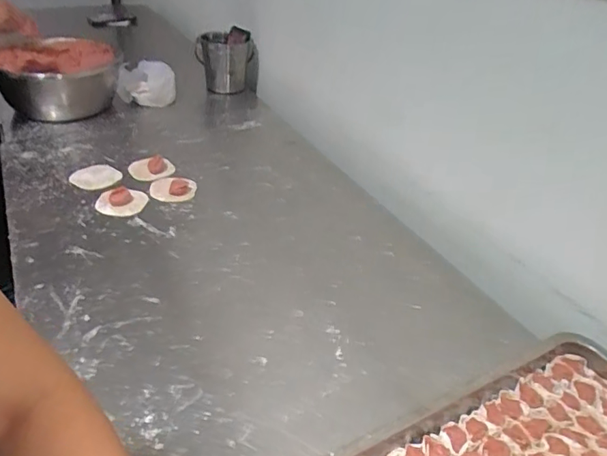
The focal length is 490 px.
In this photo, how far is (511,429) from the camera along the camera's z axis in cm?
50.5

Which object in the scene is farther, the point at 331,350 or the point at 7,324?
the point at 331,350

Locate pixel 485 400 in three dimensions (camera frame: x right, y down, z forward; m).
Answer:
(0.200, 0.190, 0.535)

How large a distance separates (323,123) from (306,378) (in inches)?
29.89

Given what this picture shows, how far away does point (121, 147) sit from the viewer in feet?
3.359

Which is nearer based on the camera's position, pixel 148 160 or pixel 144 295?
pixel 144 295

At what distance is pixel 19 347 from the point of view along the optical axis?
0.288 metres

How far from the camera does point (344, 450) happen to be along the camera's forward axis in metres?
0.459

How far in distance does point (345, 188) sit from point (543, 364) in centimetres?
51.0

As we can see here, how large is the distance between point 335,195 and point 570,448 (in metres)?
0.582

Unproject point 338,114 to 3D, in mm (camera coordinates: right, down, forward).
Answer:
(79, -254, 1087)

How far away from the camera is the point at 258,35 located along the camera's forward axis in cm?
144.9

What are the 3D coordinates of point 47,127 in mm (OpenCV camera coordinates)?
(-577, -227, 1094)

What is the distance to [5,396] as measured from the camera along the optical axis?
0.274m

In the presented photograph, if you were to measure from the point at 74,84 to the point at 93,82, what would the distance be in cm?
4.3

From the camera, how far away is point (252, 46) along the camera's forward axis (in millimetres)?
1467

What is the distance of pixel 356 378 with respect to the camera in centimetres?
58.9

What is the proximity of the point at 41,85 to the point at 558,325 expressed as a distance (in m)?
1.119

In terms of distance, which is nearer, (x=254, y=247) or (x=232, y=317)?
(x=232, y=317)

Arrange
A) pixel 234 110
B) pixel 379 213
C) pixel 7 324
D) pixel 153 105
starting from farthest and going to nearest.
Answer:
1. pixel 234 110
2. pixel 153 105
3. pixel 379 213
4. pixel 7 324

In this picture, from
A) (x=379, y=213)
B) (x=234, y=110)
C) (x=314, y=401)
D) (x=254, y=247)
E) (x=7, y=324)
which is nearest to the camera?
(x=7, y=324)

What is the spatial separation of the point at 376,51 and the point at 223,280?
1.306ft

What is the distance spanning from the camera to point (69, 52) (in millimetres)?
1224
